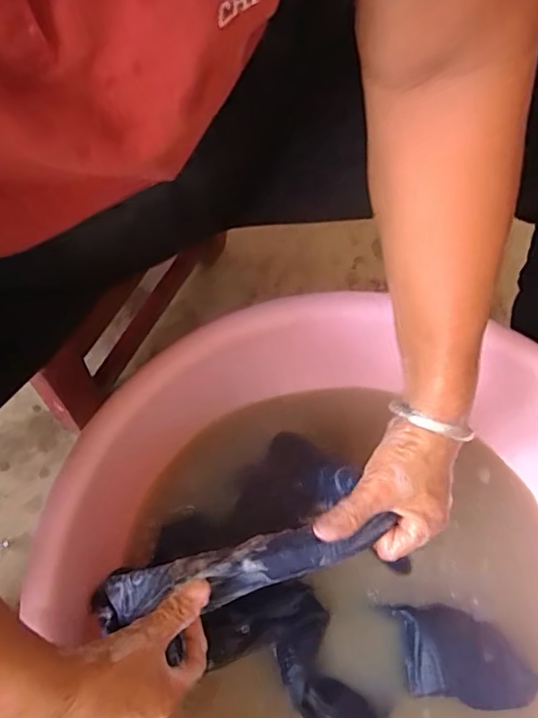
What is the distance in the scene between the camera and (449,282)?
0.352m

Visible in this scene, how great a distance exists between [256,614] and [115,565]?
0.155 m

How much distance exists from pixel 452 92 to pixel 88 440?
1.224 ft

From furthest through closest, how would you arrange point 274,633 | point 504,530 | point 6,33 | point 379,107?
point 504,530, point 274,633, point 379,107, point 6,33

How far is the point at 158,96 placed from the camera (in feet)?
0.826

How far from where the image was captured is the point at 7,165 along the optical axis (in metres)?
0.244

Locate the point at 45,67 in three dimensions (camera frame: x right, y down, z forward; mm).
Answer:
(-87, -108, 226)

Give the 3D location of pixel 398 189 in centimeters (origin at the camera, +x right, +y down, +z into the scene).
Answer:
(7.5, -9.4, 34.5)

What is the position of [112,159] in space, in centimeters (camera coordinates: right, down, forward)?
(-7.6, -9.1, 27.2)

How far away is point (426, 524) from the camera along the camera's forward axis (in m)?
0.380

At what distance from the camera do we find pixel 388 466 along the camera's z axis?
0.376 m

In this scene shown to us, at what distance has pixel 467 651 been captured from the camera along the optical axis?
49.2cm

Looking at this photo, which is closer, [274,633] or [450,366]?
[450,366]

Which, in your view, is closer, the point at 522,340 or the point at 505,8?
the point at 505,8

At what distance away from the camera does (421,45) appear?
0.302 meters

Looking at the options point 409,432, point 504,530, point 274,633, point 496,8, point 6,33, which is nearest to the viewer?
point 6,33

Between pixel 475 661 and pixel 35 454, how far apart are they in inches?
22.33

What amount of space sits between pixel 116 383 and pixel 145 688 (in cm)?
43.2

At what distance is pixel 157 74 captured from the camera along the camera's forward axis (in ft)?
0.795

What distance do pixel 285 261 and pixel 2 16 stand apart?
625 mm

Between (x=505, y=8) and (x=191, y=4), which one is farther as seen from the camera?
(x=505, y=8)

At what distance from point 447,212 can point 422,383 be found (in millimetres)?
111

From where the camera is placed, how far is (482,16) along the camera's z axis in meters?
0.288
